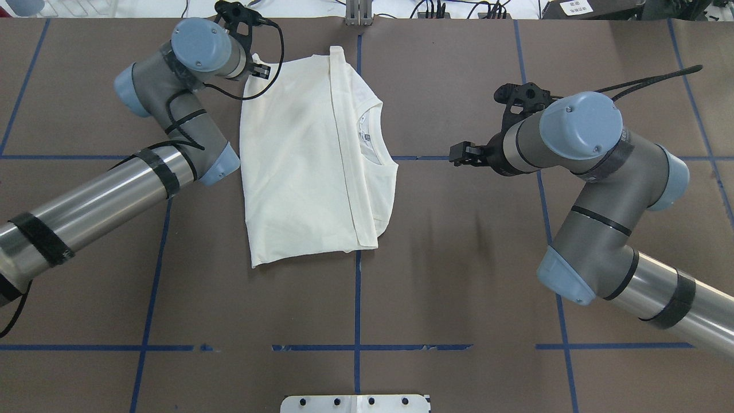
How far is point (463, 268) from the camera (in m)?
0.815
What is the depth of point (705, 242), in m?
0.835
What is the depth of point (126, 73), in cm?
62.1
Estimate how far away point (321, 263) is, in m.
0.817
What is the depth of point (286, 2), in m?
1.198
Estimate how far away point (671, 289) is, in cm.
47.5
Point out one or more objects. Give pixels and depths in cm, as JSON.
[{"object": "aluminium frame post", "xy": [358, 12], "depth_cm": 99.0}, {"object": "clear acrylic rack", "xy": [58, 8], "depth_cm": 116.0}]
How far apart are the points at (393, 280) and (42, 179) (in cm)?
78.5
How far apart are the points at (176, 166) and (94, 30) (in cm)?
69.7
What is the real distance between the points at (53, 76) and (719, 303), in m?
1.352
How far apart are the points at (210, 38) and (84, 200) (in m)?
0.285
